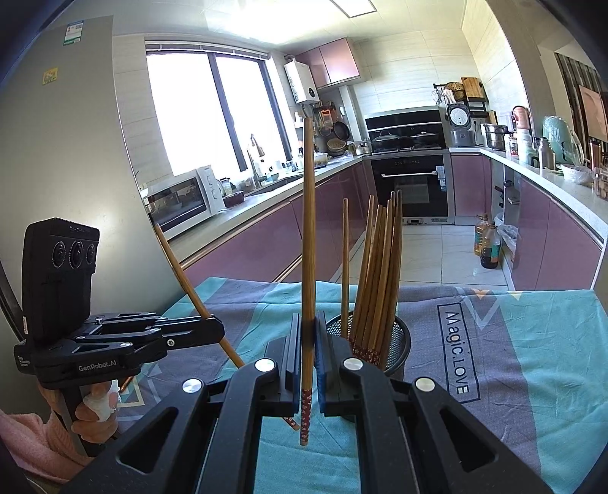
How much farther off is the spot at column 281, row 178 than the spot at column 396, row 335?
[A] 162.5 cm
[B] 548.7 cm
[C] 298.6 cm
A

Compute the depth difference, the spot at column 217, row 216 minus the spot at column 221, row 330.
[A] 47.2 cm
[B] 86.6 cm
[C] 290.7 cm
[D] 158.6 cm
B

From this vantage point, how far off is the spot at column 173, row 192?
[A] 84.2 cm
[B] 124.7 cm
A

